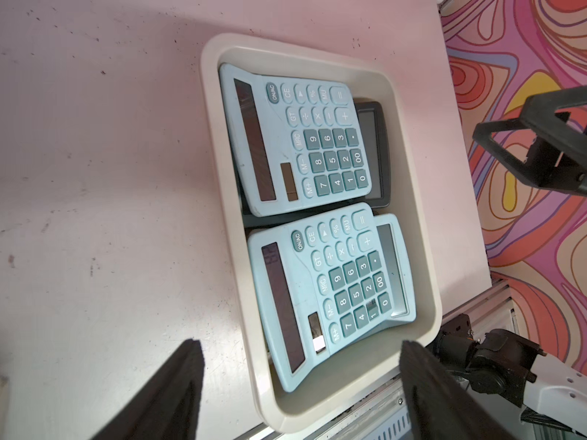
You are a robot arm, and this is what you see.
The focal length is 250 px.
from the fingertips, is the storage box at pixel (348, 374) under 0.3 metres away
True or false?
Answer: true
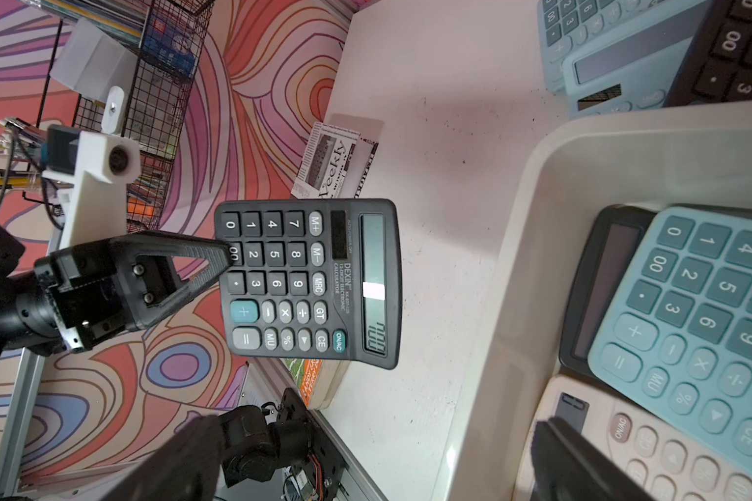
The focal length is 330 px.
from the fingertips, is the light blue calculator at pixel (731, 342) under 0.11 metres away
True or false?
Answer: false
